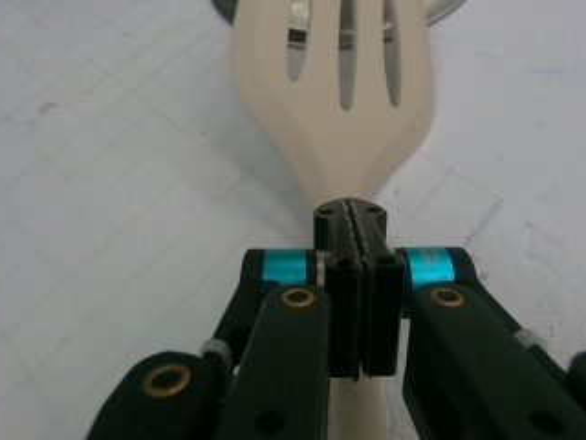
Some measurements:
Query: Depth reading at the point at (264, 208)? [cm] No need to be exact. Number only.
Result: 14
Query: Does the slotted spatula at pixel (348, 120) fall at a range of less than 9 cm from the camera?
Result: no
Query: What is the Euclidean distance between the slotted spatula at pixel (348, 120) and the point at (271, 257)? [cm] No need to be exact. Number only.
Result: 6
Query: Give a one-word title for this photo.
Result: Spatula
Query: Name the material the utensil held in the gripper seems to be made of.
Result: Plastic or silicone
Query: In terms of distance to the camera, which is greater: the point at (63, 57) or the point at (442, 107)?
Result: point at (63, 57)
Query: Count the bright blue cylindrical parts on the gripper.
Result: Two
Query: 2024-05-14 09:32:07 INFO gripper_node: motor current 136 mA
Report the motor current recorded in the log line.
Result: The log line records a motor current of 136 mA.
